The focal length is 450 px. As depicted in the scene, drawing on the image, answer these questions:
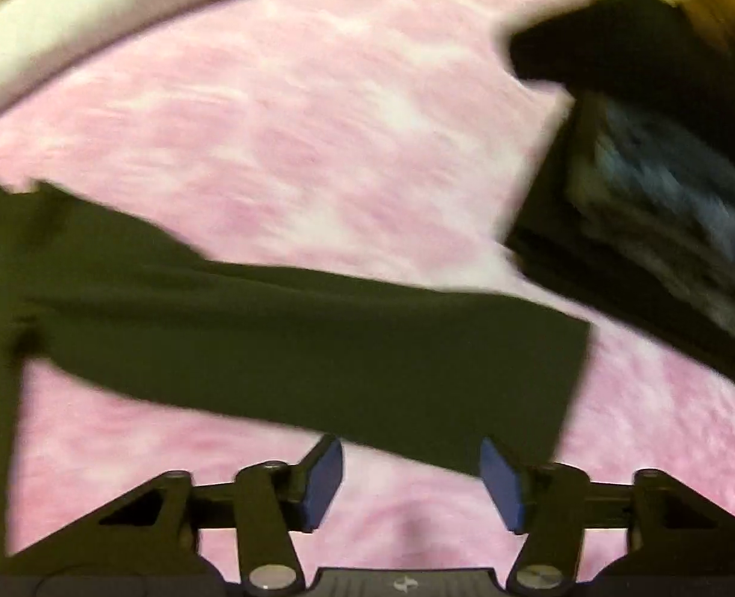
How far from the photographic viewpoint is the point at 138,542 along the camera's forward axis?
0.199ft

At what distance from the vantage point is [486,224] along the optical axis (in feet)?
1.05

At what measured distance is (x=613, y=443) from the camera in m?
0.22

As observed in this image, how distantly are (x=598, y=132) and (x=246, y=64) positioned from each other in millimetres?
410

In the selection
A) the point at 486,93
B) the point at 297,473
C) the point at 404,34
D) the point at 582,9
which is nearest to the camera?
the point at 297,473

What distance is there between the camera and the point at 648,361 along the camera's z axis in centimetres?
24.7

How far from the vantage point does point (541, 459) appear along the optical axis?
0.734 feet

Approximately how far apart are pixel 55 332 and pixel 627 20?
1.414ft

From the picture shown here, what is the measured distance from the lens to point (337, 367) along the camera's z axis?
0.27 meters

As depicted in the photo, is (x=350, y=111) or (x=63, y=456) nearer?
(x=63, y=456)

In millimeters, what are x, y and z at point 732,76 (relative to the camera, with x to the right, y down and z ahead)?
(177, -121, 154)

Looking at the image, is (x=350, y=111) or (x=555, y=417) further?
(x=350, y=111)

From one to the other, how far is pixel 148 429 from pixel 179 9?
66.4 cm

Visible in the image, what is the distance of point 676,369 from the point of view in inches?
9.48

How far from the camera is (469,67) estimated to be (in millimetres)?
430

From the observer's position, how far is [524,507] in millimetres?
87

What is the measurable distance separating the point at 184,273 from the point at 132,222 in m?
0.10

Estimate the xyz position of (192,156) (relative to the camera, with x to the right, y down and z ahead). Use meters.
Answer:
(-0.167, -0.136, 0.396)

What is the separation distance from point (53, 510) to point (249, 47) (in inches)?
20.83

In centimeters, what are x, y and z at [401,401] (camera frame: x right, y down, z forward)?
(1.9, 5.8, 25.0)

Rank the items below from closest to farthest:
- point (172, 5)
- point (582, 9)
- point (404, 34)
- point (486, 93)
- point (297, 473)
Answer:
1. point (297, 473)
2. point (582, 9)
3. point (486, 93)
4. point (404, 34)
5. point (172, 5)

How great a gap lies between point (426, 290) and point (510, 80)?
277 millimetres

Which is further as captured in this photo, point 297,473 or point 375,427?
point 375,427
